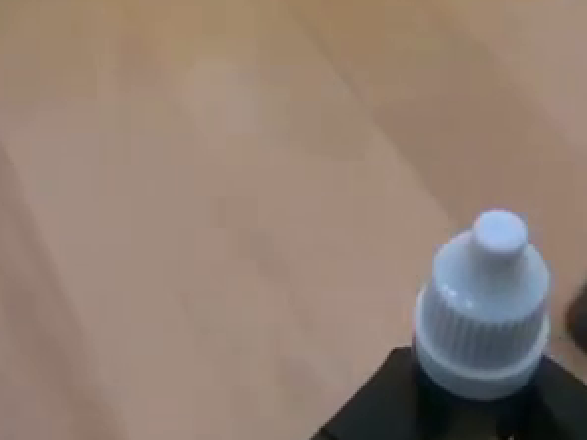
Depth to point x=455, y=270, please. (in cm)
8.1 centimetres.
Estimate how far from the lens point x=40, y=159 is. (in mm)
187 millimetres.
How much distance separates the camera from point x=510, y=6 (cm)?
21.2 centimetres.
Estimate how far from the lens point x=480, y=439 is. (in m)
0.091 metres.
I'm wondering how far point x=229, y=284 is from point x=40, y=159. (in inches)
2.6 inches.
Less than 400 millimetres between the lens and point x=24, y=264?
Yes.
